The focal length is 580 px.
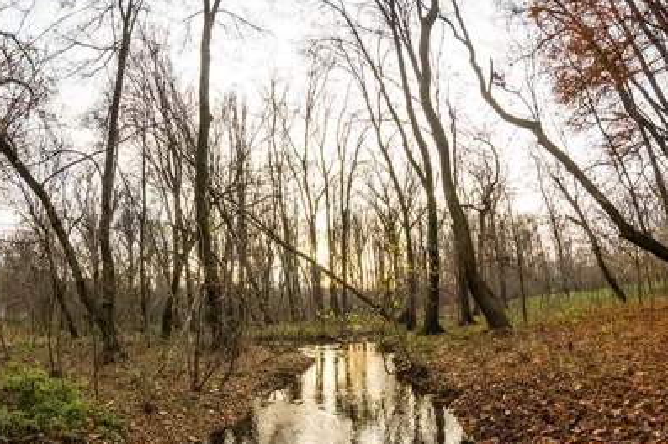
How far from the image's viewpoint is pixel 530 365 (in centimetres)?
1048

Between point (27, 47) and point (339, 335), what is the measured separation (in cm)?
1850

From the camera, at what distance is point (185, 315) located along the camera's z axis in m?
10.2

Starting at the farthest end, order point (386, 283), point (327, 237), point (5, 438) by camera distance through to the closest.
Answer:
point (327, 237) → point (386, 283) → point (5, 438)

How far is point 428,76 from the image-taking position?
1670cm

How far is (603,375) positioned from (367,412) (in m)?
4.02

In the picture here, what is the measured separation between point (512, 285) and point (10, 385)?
2460 inches

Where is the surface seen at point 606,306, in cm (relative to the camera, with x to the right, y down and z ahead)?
(950, 302, 2060)

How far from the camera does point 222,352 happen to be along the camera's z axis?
40.0 feet

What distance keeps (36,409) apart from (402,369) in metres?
9.18

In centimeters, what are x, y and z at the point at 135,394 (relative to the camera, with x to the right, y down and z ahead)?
(-364, 317, 1013)

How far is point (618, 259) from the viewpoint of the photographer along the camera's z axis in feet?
124

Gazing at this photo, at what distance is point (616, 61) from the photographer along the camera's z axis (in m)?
11.6

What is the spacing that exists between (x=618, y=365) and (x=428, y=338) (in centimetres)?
960

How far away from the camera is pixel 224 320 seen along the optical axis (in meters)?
10.8

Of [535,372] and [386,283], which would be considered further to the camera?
[386,283]

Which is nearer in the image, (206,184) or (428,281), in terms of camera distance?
(206,184)

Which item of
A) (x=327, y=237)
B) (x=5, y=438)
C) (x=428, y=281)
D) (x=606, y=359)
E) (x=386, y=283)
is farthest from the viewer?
(x=327, y=237)

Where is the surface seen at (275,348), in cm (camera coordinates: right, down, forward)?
(-205, 442, 1959)

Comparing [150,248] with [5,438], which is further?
[150,248]

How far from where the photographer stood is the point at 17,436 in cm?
682

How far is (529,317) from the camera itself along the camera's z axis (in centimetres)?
2179

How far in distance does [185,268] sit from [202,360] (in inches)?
139
